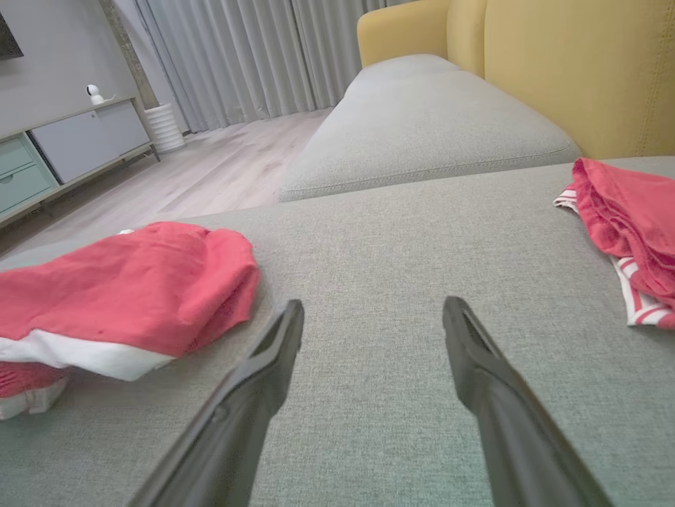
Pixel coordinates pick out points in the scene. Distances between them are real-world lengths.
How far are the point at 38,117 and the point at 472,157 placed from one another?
3.041 meters

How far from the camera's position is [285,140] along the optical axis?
106.36 inches

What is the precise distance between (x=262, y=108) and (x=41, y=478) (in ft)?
13.169

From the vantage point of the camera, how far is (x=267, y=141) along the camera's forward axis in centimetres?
279.9

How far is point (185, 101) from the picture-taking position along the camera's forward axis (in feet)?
12.741

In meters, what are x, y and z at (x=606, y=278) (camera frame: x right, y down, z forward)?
(0.172, 0.015, 0.205)

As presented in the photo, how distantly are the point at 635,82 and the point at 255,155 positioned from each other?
2.267 metres

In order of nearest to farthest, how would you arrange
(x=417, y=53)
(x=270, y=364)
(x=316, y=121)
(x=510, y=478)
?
1. (x=510, y=478)
2. (x=270, y=364)
3. (x=417, y=53)
4. (x=316, y=121)

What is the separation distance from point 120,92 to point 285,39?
1.526m

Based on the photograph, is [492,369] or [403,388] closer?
[492,369]

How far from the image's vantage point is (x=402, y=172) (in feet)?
1.927

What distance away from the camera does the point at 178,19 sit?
347.8 cm

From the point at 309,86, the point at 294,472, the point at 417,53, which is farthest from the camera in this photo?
the point at 309,86

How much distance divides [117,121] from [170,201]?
1.152 meters

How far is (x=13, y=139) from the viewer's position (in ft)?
6.393

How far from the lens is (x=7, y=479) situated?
19.1cm

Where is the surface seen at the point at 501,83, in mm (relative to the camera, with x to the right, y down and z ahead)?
(527, -546, 1106)

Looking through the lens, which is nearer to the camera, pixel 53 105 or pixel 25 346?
pixel 25 346

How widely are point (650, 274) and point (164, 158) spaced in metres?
3.455

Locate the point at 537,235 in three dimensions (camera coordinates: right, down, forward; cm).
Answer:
(15.6, -1.4, 25.9)

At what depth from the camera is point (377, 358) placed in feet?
0.635

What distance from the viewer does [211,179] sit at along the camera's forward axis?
2180mm

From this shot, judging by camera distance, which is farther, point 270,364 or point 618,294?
point 618,294
